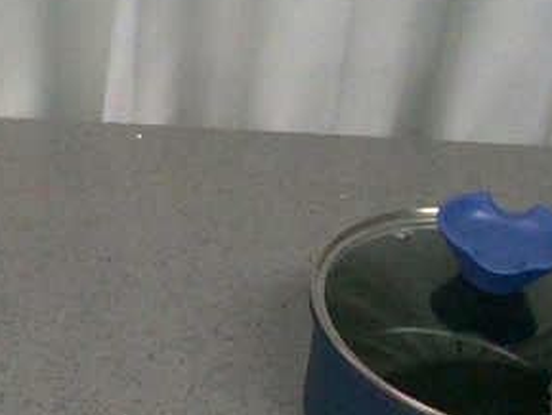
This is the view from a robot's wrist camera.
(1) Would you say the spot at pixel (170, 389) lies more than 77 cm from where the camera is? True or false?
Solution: false
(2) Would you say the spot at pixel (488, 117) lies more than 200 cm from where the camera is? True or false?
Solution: false
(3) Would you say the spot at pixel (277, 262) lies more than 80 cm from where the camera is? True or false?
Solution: false
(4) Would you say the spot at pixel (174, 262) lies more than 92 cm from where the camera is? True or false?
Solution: false
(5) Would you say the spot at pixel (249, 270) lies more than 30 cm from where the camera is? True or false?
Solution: true
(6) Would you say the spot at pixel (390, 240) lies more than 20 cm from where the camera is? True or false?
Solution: true
